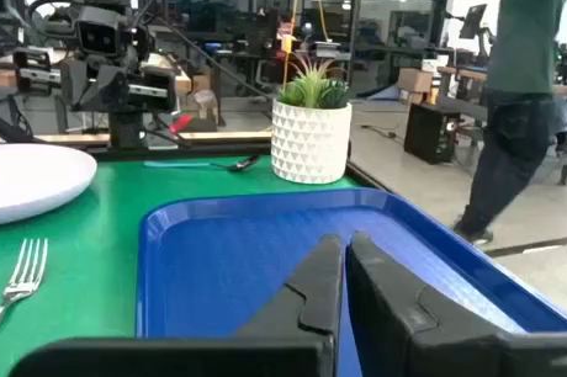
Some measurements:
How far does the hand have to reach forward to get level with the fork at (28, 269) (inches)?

9.1 inches

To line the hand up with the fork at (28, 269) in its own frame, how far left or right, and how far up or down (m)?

0.285 meters left and 0.153 meters down

